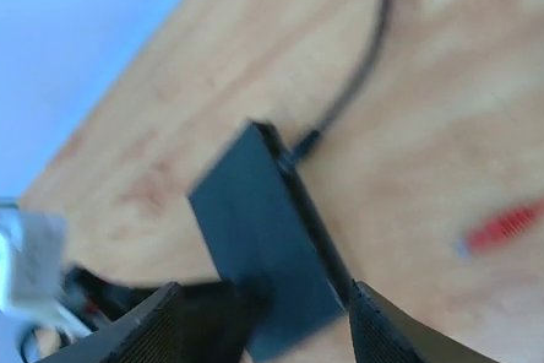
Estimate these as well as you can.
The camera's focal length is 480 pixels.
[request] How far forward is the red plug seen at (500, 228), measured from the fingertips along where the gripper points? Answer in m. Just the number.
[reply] 0.084
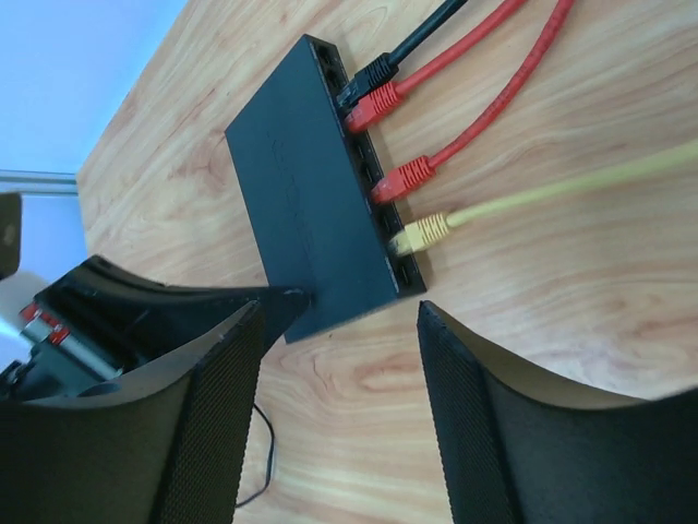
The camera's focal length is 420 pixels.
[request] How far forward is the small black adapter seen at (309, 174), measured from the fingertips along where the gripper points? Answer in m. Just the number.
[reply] 0.115
